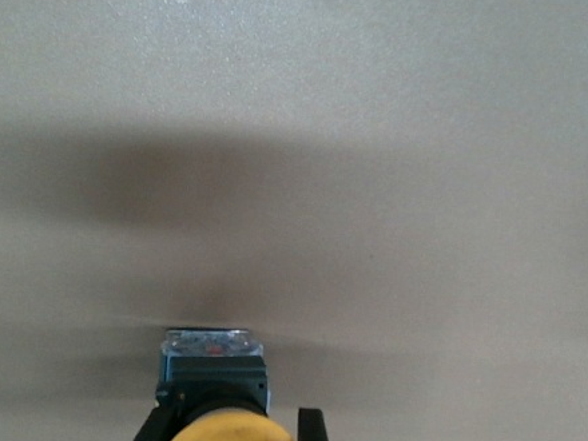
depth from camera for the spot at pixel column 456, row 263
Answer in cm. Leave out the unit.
20.9
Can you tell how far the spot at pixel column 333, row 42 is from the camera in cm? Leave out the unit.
18.3
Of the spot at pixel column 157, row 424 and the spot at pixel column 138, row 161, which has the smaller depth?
spot at pixel column 157, row 424
